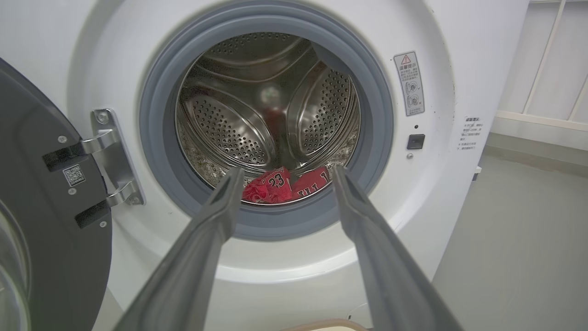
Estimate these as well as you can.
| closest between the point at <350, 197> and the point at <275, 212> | point at <350, 197> |
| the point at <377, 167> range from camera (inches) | 13.0 |
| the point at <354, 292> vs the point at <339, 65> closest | point at <339, 65> |
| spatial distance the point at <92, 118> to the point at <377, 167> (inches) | 15.0 |
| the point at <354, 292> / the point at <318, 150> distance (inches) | 16.5 |
